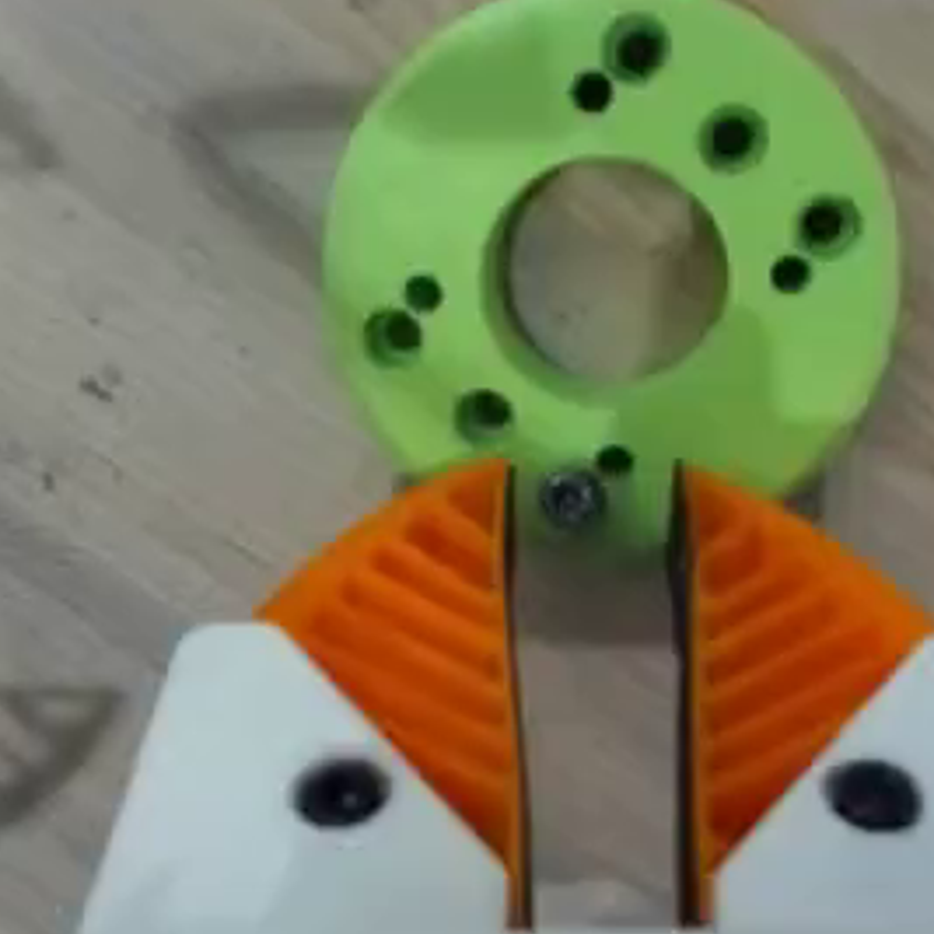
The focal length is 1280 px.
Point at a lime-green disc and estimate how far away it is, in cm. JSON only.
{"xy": [596, 68], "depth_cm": 18.2}
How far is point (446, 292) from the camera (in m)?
0.193
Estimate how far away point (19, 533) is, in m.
0.227
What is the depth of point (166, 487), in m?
0.223
